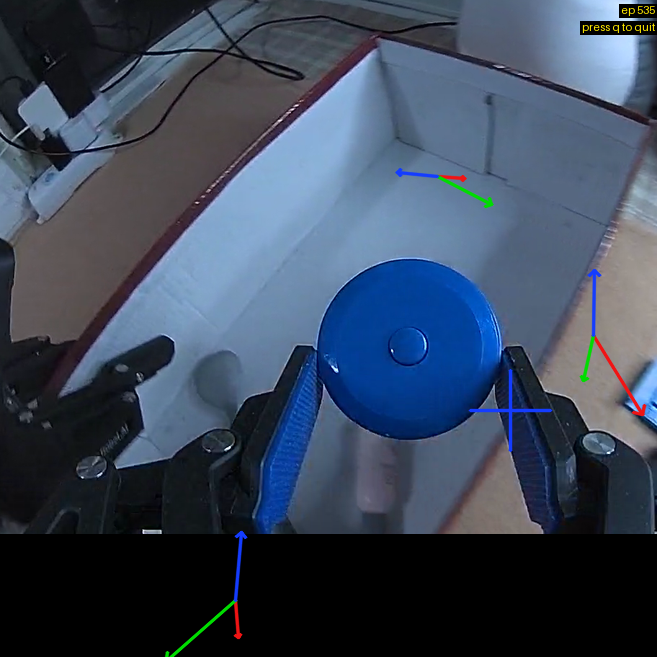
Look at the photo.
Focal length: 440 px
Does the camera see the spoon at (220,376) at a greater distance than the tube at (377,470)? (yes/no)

yes

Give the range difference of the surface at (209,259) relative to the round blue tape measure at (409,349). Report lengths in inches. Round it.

5

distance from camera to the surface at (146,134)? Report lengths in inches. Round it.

18

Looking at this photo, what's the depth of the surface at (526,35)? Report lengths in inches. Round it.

10

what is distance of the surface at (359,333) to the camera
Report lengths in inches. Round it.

5

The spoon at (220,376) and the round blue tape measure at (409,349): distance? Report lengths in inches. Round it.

8

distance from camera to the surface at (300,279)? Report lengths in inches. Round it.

12

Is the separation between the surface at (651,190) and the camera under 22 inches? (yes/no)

yes

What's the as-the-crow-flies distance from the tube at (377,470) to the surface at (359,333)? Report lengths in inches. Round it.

5

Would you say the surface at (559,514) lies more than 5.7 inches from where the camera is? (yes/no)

no

